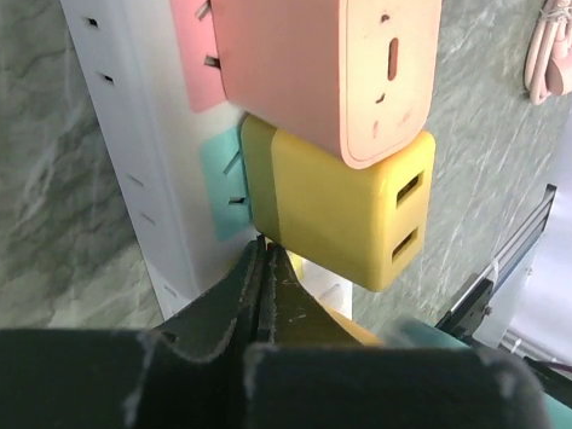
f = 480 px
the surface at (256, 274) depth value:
0.11 m
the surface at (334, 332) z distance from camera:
0.08 m
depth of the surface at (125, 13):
0.09 m
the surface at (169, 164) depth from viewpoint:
0.12 m
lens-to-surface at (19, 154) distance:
0.12 m
